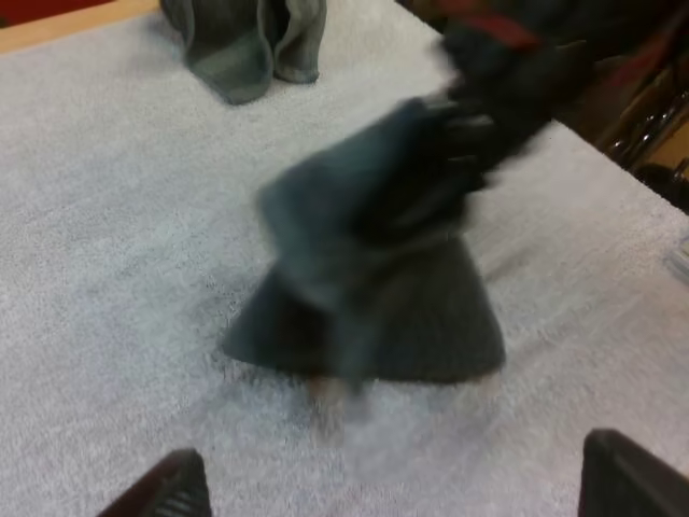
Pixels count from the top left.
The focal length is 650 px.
Locate a crumpled towel and estimate the distance from the camera (centimetres).

(242, 44), 61.4cm

From this vantage point, how far off is the point at (209, 64) (centimetres)? Use a full sentence.

The point at (209, 64) sits 60.9cm from the camera.

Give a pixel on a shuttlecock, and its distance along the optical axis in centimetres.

I can't tell, because I don't see any shuttlecock.

